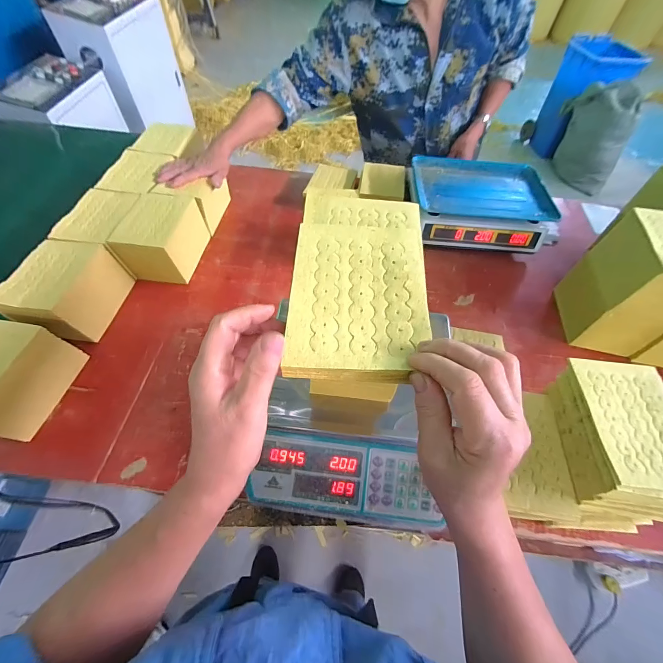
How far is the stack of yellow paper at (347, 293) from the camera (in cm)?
27.4
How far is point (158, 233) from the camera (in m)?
0.631
